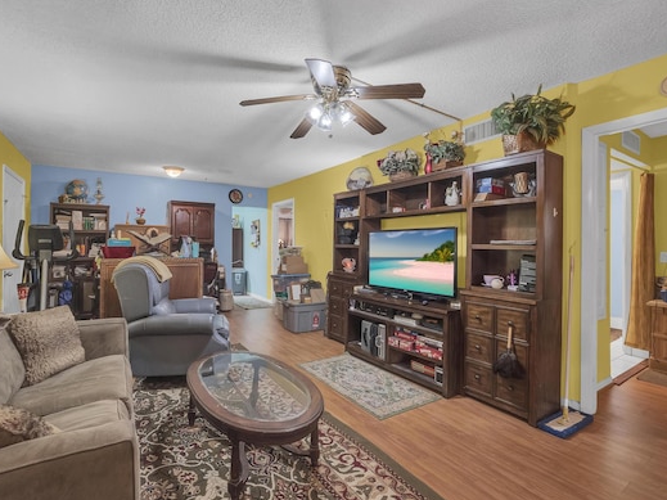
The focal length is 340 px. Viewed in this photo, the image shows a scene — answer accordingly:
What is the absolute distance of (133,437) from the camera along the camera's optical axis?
1002mm

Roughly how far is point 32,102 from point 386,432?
3836 millimetres

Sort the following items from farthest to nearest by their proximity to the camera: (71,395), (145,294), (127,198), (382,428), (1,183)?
(127,198) → (1,183) → (145,294) → (382,428) → (71,395)

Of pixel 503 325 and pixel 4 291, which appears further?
pixel 4 291

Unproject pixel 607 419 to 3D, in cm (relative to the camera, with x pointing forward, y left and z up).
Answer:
(258, -195, -122)

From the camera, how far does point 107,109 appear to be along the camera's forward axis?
2869 millimetres

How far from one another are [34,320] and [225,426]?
1424mm

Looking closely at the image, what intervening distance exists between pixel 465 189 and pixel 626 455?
201 centimetres

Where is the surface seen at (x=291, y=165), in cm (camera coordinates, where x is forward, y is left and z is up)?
(500, 65, 128)

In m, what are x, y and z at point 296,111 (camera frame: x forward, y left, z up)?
(2.95, 0.34, 1.24)

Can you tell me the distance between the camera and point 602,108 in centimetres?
250

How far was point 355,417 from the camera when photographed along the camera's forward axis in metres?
2.45

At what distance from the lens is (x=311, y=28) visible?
1.84 metres

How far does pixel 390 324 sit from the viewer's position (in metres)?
3.34

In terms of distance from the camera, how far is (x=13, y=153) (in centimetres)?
390

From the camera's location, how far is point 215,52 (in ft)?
6.73

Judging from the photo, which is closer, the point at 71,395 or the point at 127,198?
the point at 71,395

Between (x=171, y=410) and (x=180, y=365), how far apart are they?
520 millimetres

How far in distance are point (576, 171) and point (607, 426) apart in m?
1.81

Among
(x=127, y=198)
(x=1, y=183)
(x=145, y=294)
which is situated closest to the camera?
(x=145, y=294)

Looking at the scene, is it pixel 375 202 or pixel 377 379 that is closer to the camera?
pixel 377 379

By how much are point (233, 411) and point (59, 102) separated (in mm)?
2950

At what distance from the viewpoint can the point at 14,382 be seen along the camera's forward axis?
1.67m
